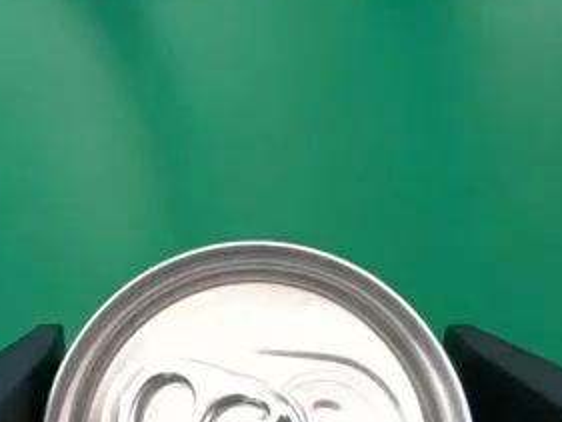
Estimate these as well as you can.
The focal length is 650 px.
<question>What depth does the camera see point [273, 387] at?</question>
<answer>9.1cm</answer>
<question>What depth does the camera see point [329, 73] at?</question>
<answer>39.2cm</answer>
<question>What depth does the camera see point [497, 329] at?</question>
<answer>28.7cm</answer>
